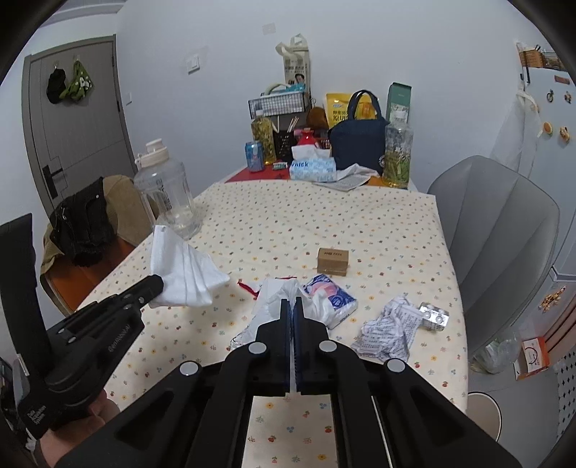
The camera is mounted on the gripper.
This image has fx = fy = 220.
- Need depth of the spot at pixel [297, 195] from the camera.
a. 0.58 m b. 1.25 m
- a
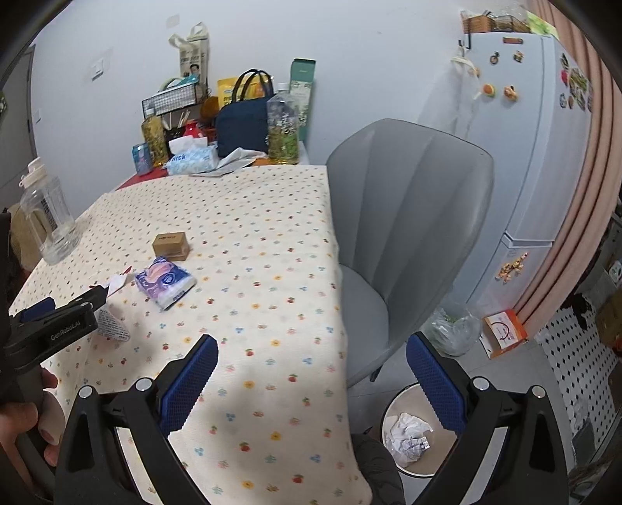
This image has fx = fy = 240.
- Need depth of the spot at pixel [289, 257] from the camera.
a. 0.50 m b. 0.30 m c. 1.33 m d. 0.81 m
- b
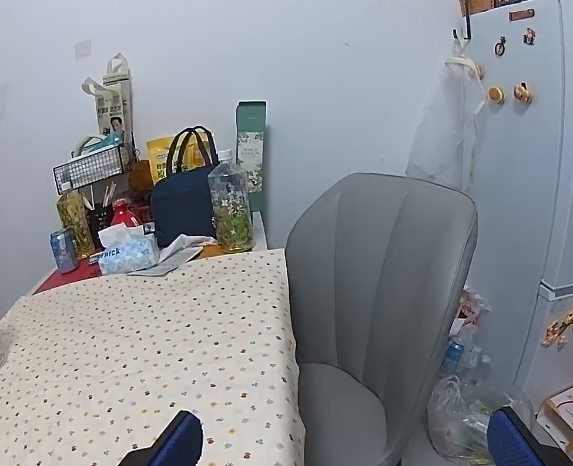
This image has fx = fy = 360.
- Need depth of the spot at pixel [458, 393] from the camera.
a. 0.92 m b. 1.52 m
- a
